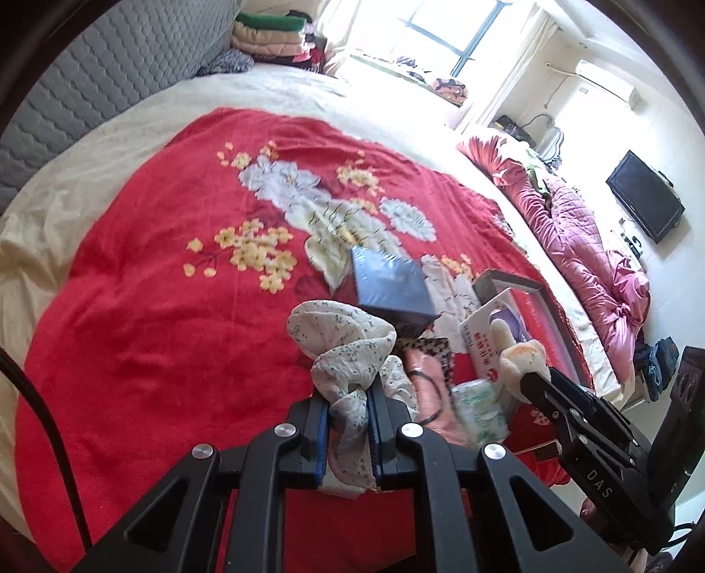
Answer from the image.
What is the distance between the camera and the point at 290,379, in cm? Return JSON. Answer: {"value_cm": 21.2}
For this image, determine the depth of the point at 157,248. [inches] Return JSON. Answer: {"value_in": 8.5}
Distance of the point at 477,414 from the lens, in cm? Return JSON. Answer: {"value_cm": 23.6}
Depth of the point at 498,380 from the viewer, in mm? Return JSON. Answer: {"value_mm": 261}
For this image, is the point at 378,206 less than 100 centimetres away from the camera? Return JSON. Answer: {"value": true}
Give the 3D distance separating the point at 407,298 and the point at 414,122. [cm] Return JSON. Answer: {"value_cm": 129.2}
